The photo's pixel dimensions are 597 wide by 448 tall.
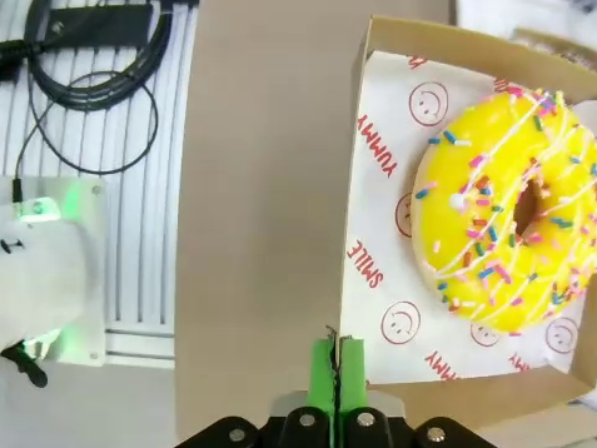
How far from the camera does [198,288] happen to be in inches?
16.21

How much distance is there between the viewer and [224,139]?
40.7 centimetres

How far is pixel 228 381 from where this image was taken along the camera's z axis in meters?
0.419

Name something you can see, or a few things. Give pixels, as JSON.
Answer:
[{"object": "yellow sprinkled donut", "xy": [513, 214]}, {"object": "brown open cardboard box", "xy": [383, 172]}]

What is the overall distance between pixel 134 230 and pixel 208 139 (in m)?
0.203

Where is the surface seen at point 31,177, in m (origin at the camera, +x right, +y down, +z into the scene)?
(-0.344, -0.063, 0.512)

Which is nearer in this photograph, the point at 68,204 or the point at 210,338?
the point at 210,338

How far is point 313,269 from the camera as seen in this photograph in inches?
16.60

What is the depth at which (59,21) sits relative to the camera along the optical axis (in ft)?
1.651

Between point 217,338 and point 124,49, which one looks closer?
point 217,338

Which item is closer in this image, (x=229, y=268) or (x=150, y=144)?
(x=229, y=268)

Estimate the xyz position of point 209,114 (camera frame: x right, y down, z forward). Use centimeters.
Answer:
(-8.2, -10.1, 40.4)

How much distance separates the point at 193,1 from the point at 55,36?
189 millimetres

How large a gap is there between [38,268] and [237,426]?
37.6cm

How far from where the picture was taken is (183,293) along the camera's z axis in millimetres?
411

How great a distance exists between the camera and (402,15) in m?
0.416

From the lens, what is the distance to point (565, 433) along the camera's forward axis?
467 millimetres

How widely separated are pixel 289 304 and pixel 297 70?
220mm
